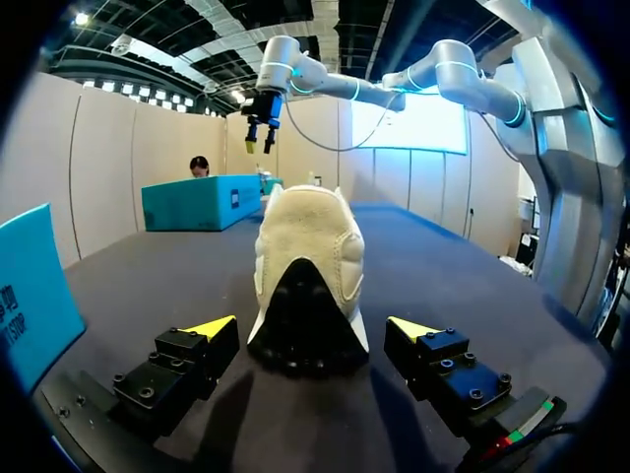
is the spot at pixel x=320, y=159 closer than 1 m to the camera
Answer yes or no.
no
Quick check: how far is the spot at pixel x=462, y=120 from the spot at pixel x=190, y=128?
2.962 m
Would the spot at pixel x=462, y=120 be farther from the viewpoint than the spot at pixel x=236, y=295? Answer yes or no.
yes
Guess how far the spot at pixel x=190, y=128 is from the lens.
I'd say 2.052 m.
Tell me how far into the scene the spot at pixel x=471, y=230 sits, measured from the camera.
Roughly 1.977 m.
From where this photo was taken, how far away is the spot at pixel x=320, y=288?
It's 0.105 m away.
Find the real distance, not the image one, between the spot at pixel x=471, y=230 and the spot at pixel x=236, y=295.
roughly 2.655 m
